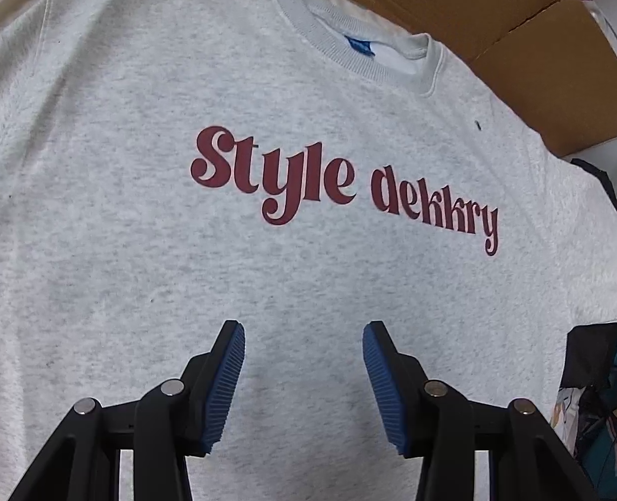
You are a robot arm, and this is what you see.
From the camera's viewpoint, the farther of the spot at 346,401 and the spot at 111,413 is the spot at 346,401.
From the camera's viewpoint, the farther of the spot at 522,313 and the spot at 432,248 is the spot at 522,313.
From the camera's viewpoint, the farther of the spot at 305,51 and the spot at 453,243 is the spot at 453,243.
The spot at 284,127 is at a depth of 17.6 cm.
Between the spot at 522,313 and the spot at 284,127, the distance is 29.1 cm.
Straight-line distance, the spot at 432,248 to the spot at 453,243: 2.7 cm.
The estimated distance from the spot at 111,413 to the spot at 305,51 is 23.4 cm.
